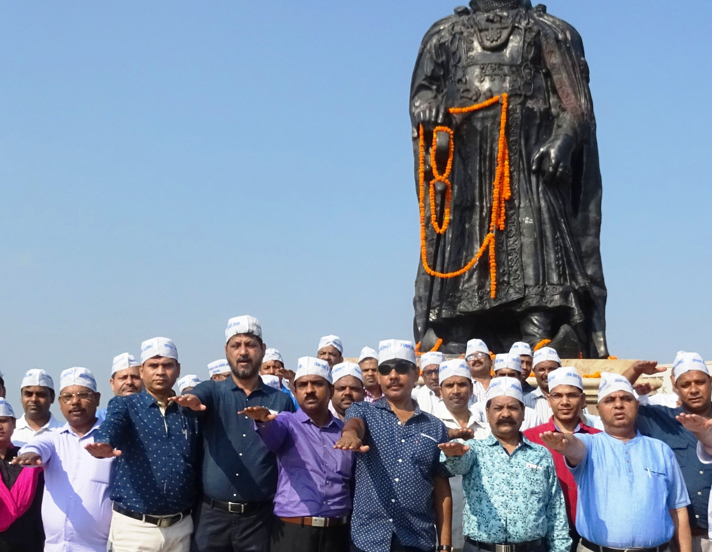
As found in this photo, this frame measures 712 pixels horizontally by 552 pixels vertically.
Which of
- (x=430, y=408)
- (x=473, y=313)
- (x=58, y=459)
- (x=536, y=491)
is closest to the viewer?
(x=536, y=491)

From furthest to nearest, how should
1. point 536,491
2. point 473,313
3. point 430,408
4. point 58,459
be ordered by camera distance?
point 473,313, point 430,408, point 58,459, point 536,491

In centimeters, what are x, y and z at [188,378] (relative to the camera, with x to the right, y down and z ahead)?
(-105, 65, 645)

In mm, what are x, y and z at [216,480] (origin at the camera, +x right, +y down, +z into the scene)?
(-630, 922, 4556)

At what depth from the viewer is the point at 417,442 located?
4312 millimetres

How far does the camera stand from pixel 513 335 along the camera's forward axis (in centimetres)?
874

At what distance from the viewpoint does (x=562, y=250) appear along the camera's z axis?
8.48 meters

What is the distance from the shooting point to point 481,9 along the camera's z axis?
8.96 metres

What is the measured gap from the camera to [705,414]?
4.44 m

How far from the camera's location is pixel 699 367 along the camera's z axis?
4.42m

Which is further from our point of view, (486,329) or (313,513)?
(486,329)

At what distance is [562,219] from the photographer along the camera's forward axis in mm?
8557

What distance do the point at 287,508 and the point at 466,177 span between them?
4.92m

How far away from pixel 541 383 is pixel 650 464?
1500 mm

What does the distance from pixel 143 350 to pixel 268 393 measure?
0.60 m

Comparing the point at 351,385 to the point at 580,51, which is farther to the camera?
the point at 580,51

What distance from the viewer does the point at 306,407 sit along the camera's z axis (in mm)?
4527

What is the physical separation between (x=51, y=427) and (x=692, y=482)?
318 centimetres

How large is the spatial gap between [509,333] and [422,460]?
182 inches

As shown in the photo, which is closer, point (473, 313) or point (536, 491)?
point (536, 491)

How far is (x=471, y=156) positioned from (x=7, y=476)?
5.04 metres

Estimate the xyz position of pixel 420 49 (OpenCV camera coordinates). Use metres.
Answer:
(0.59, -2.03, 9.20)

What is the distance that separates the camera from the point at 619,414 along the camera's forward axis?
4208 millimetres
